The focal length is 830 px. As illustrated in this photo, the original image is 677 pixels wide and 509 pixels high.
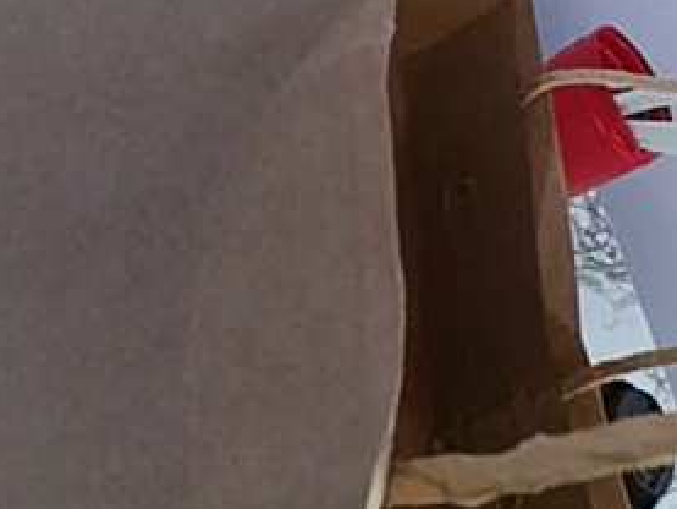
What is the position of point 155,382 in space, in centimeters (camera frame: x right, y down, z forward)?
(-2.6, 1.8, 11.4)

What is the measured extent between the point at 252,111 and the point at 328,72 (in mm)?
13

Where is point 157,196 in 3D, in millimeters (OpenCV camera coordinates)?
(-27, -8, 120)

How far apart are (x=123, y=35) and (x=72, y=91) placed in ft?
0.044

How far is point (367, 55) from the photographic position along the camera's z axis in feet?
0.361

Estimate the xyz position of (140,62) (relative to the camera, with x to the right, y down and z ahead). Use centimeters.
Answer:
(-3.2, -3.1, 12.8)

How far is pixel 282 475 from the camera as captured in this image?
0.103 m

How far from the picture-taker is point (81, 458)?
4.66 inches

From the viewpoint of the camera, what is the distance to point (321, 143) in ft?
0.358

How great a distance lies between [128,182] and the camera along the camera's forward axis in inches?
4.87

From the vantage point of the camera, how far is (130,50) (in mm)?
130

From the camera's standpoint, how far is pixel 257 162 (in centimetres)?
11.3

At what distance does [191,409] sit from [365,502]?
0.092 feet

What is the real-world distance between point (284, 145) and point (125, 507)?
5.7cm

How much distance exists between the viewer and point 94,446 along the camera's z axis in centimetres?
11.8

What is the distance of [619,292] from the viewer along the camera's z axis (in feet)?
2.490
